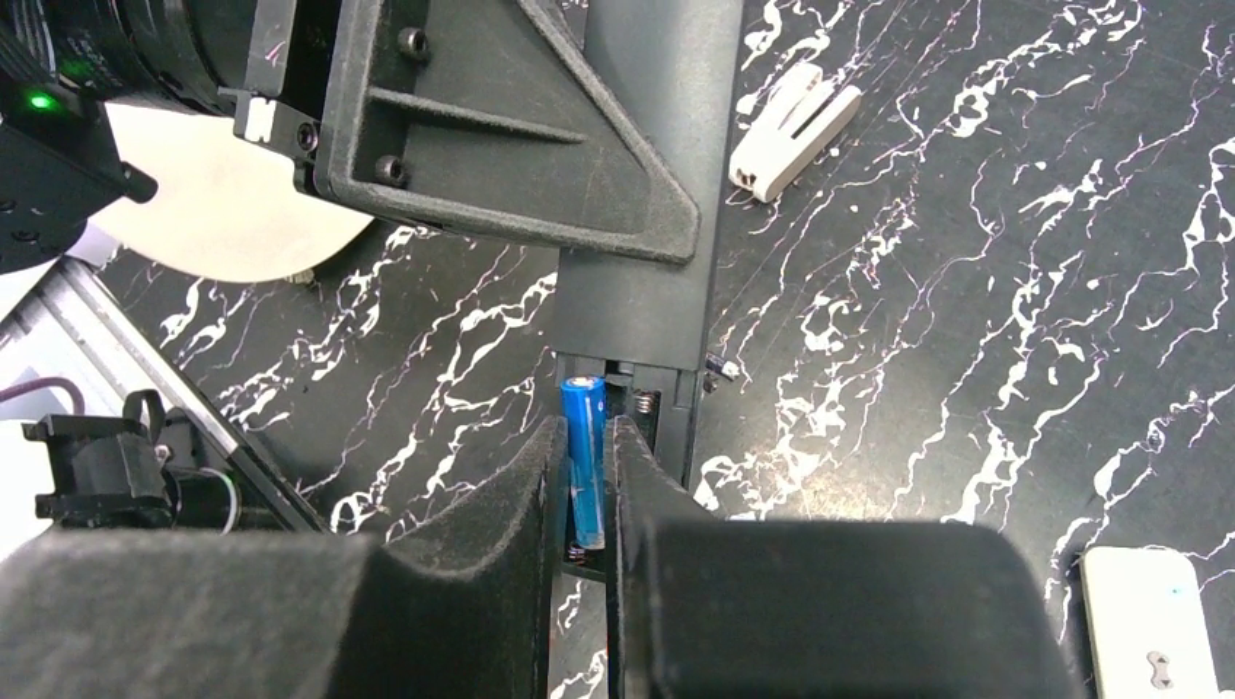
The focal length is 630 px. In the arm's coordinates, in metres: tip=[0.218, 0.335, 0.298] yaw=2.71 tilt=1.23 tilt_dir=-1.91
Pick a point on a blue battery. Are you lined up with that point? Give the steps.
Blue battery: at (584, 386)
Where the gripper would land if lowered straight down: (707, 525)
Error right in the picture ≈ 0.003 m
Error up in the picture ≈ 0.009 m
Picture right, in the arm's axes = (cos(yaw), sin(yaw)) = (cos(2.71), sin(2.71)) = (-0.908, 0.418)
Picture up, in the arm's axes = (-sin(yaw), cos(yaw)) = (-0.418, -0.908)
Move = error right × picture right + error up × picture up = 0.003 × (-0.908, 0.418) + 0.009 × (-0.418, -0.908) = (-0.006, -0.007) m
Goal = tip + move = (0.218, 0.335) + (-0.006, -0.007) = (0.212, 0.328) m
Distance to move = √((-0.006)² + (-0.007)²) = 0.009 m
Lined up (within 0.02 m)? 0.009 < 0.02, so yes
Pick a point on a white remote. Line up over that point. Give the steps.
White remote: at (1142, 593)
Where the gripper would land if lowered straight down: (707, 525)
Error right in the picture ≈ 0.228 m
Error up in the picture ≈ -0.043 m
Picture right, in the arm's axes = (cos(yaw), sin(yaw)) = (cos(2.71), sin(2.71)) = (-0.908, 0.418)
Picture up, in the arm's axes = (-sin(yaw), cos(yaw)) = (-0.418, -0.908)
Move = error right × picture right + error up × picture up = 0.228 × (-0.908, 0.418) + (-0.043) × (-0.418, -0.908) = (-0.189, 0.134) m
Goal = tip + move = (0.218, 0.335) + (-0.189, 0.134) = (0.029, 0.469) m
Distance to move = √((-0.189)² + 0.134²) = 0.232 m
Lined up before moving (within 0.02 m)? 0.232 ≥ 0.02, so no
